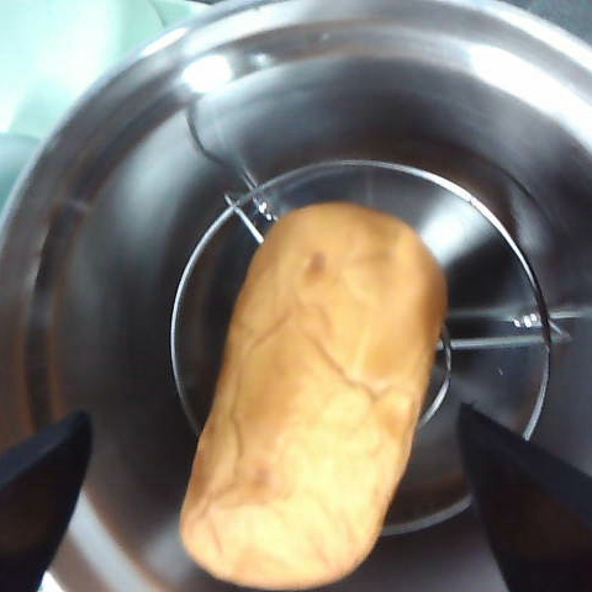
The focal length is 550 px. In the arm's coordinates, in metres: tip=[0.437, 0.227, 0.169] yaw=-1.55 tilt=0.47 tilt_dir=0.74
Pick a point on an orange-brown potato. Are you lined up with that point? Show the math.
Orange-brown potato: pixel (316, 390)
Spot straight below the gripper: (278, 427)
Offset right in the picture ~ 0.011 m
Offset up in the picture ~ 0.011 m
Picture right, in the arm's axes = (cos(yaw), sin(yaw)) = (cos(-1.55), sin(-1.55)) = (0.021, -1.000)
Picture up, in the arm's axes = (-sin(yaw), cos(yaw)) = (1.000, 0.021)
Move = offset right * picture right + offset up * picture up = 0.011 * (0.021, -1.000) + 0.011 * (1.000, 0.021) = (0.011, -0.011) m
Goal = tip + move = (0.437, 0.227) + (0.011, -0.011) = (0.448, 0.216) m
Distance to move = sqrt(0.011**2 + (-0.011)**2) = 0.016 m
Lined up (within 0.02 m)? 0.016 < 0.02, so yes
